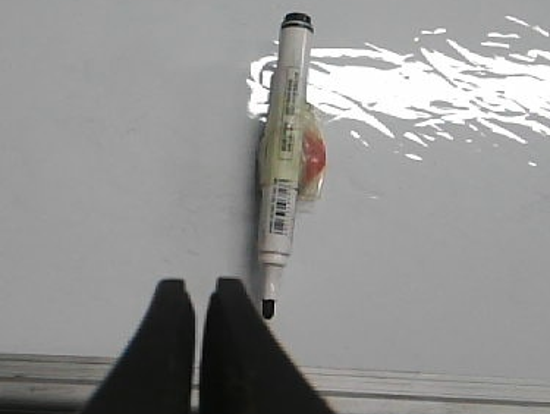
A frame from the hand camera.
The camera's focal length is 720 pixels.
What's the depth to the point at <91, 24> (cm)? Leave out the unit.

35.4

Tell me the distance from the viewpoint to the point at <424, 172>. I need it in cm. Leave out the unit.

35.1

What's the depth of the point at <85, 275> in this frame (cm)? Leave out the unit.

31.4

I'd like the distance from the camera to the point at <41, 351>. I need it in cm. Leave out the unit.

30.2

The point at <517, 364> — depth (cm)? Leave out the unit.

32.9

I'd like the distance from the camera to the point at <176, 143>. I need it in cm. Leave out the unit.

33.9

Depth estimate for the point at <56, 181>, please. I need it in cm. Leave out the unit.

32.6

